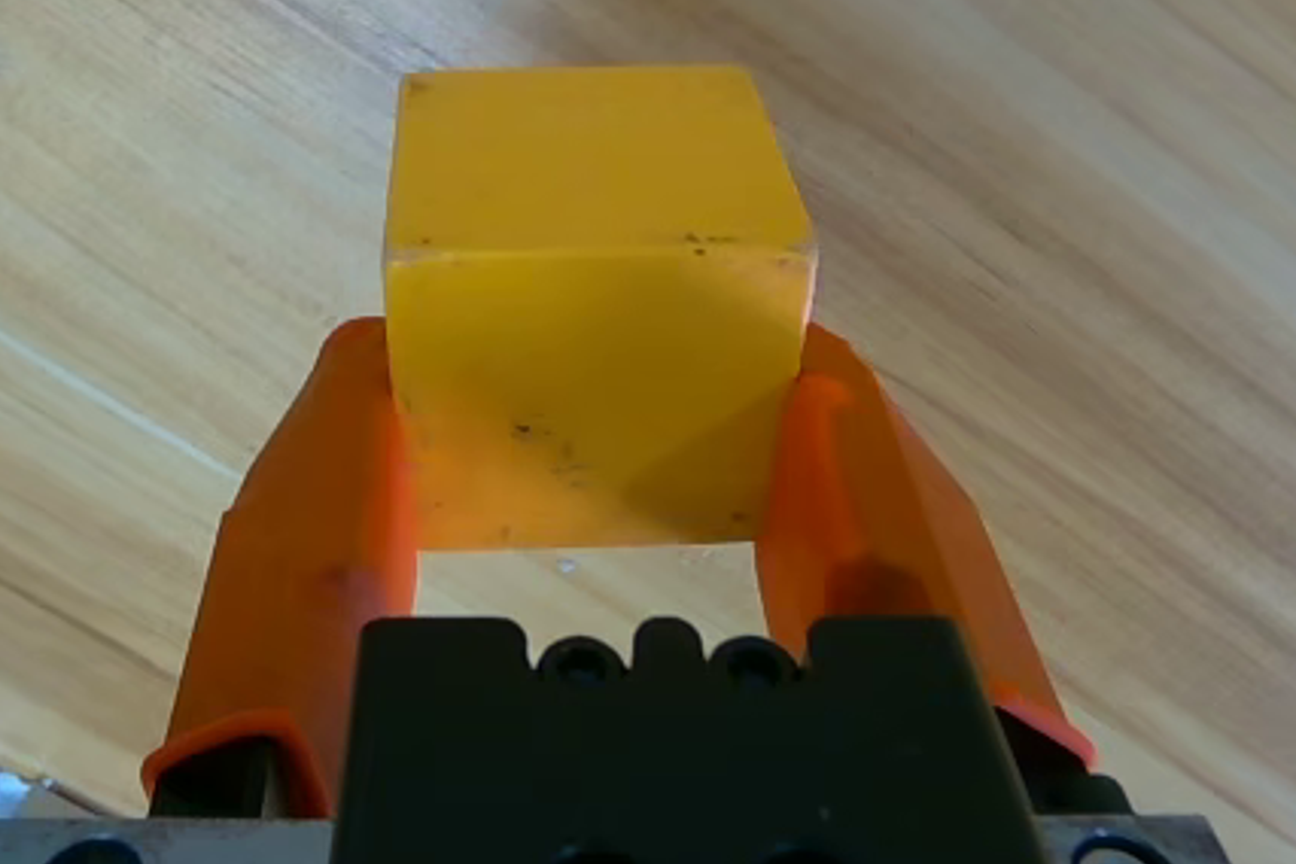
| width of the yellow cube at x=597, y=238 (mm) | 42 |
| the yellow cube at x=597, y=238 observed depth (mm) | 117 |
